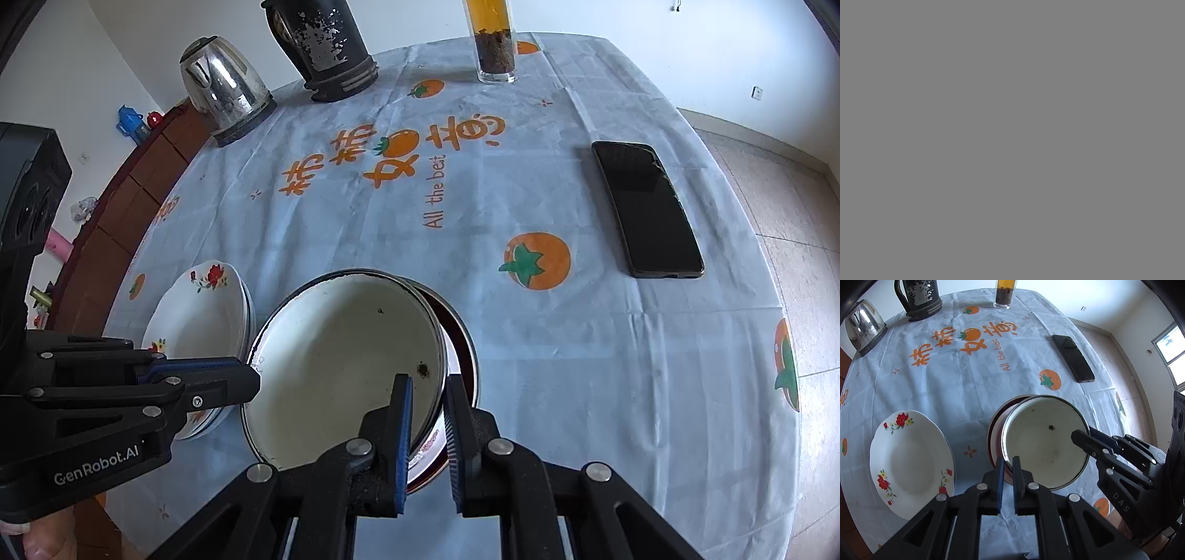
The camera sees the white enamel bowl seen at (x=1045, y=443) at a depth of 0.172 meters.
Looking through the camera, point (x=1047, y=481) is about 0.148 meters away.
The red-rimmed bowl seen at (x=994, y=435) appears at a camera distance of 0.145 meters.
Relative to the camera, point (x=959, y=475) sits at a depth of 0.196 meters.
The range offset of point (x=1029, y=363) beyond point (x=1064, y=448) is 0.097 meters.
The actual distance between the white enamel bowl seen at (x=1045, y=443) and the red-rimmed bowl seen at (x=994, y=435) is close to 0.072 meters.
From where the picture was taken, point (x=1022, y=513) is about 0.066 meters away.
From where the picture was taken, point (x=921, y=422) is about 0.166 meters away.
